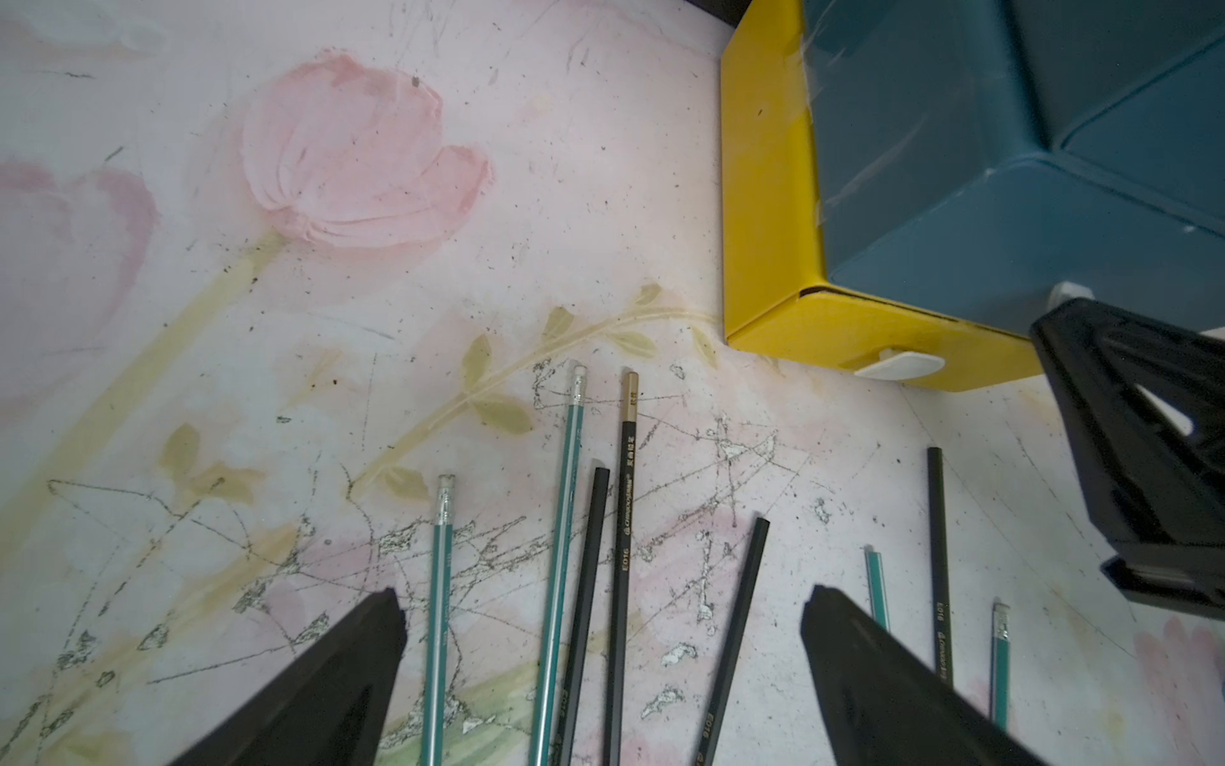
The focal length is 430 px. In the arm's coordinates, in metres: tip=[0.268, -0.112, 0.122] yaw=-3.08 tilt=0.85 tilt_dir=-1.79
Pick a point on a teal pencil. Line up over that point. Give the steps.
Teal pencil: at (550, 636)
Spot straight below the gripper: (530, 575)
Error right in the picture ≈ 0.010 m
Error up in the picture ≈ -0.022 m
Picture right, in the arm's axes = (cos(yaw), sin(yaw)) = (cos(-3.08), sin(-3.08)) = (-0.998, -0.062)
Picture up, in the arm's axes = (-sin(yaw), cos(yaw)) = (0.062, -0.998)
Move = error right × picture right + error up × picture up = 0.010 × (-0.998, -0.062) + (-0.022) × (0.062, -0.998) = (-0.011, 0.021) m
Target = tip + move = (0.268, -0.112) + (-0.011, 0.021) = (0.257, -0.091) m
Distance to move = √((-0.011)² + 0.021²) = 0.024 m
Lined up before the move (within 0.02 m)? 0.024 ≥ 0.02, so no
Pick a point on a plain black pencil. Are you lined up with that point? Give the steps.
Plain black pencil: at (568, 703)
Spot straight below the gripper: (530, 575)
Error right in the picture ≈ 0.018 m
Error up in the picture ≈ -0.045 m
Picture right, in the arm's axes = (cos(yaw), sin(yaw)) = (cos(-3.08), sin(-3.08)) = (-0.998, -0.062)
Picture up, in the arm's axes = (-sin(yaw), cos(yaw)) = (0.062, -0.998)
Move = error right × picture right + error up × picture up = 0.018 × (-0.998, -0.062) + (-0.045) × (0.062, -0.998) = (-0.021, 0.044) m
Target = tip + move = (0.268, -0.112) + (-0.021, 0.044) = (0.247, -0.068) m
Distance to move = √((-0.021)² + 0.044²) = 0.049 m
Lined up (within 0.02 m)? 0.049 ≥ 0.02, so no
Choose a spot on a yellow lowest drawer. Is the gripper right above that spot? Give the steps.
Yellow lowest drawer: at (788, 315)
Spot straight below the gripper: (530, 575)
Error right in the picture ≈ 0.108 m
Error up in the picture ≈ 0.109 m
Picture right, in the arm's axes = (cos(yaw), sin(yaw)) = (cos(-3.08), sin(-3.08)) = (-0.998, -0.062)
Picture up, in the arm's axes = (-sin(yaw), cos(yaw)) = (0.062, -0.998)
Move = error right × picture right + error up × picture up = 0.108 × (-0.998, -0.062) + 0.109 × (0.062, -0.998) = (-0.101, -0.115) m
Target = tip + move = (0.268, -0.112) + (-0.101, -0.115) = (0.167, -0.227) m
Distance to move = √((-0.101)² + (-0.115)²) = 0.153 m
Lined up (within 0.02 m)? 0.153 ≥ 0.02, so no
